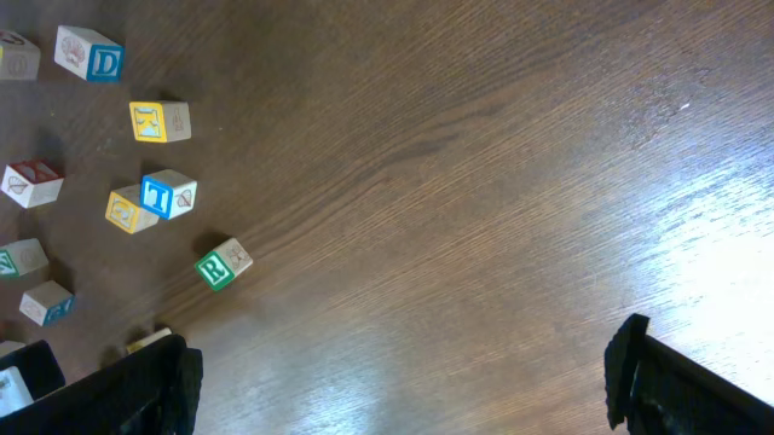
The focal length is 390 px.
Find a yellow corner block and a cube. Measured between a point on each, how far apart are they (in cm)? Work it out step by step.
Yellow corner block: at (146, 110), depth ≈ 30.5 cm
Cube: at (167, 193), depth ≈ 32.5 cm
Gap across the image ≈ 6.5 cm
Depth gap = 32.5 - 30.5 = 2.0 cm
Distance = √(gap across the image² + depth gap²) = √(6.5² + 2.0²) = 6.8 cm
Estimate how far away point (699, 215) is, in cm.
26.9
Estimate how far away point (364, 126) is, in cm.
30.1
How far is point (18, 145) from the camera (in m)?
0.386
